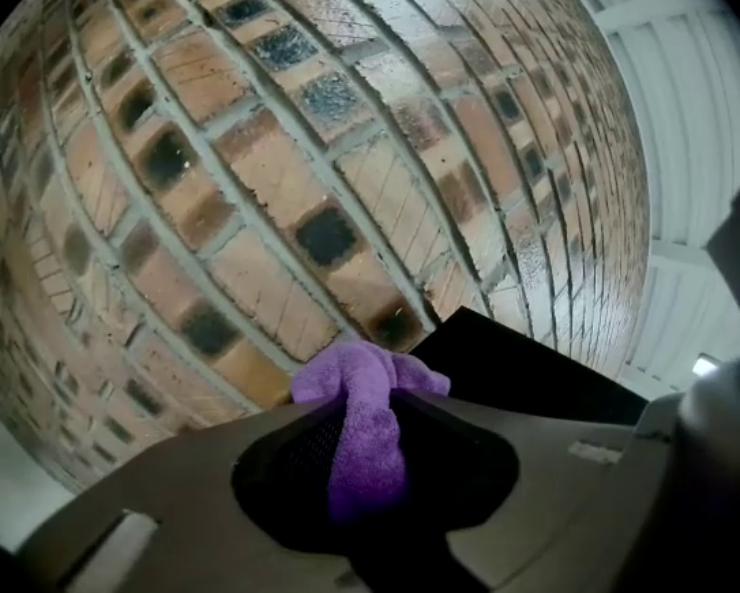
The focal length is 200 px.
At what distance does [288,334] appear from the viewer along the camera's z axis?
0.518ft

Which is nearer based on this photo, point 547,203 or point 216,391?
point 216,391

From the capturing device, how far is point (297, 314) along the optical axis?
0.155 metres

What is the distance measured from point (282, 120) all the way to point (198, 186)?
7.5 centimetres

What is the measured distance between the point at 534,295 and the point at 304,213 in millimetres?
299

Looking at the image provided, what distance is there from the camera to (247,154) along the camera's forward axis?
110 millimetres

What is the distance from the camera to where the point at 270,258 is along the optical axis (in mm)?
137

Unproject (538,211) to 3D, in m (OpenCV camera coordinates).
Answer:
(0.210, -0.102, 0.201)

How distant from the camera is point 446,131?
0.142 metres

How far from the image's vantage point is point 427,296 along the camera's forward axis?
0.609ft

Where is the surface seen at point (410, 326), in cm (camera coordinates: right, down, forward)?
(3.8, 2.8, 19.0)

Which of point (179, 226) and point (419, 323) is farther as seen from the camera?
point (419, 323)

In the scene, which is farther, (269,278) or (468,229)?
(468,229)

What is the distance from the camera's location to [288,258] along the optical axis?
5.55 inches

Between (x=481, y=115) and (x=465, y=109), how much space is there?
2.2 cm

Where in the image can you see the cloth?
(363,368)

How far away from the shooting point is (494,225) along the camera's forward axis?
18.5cm

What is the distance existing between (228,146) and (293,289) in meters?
0.115
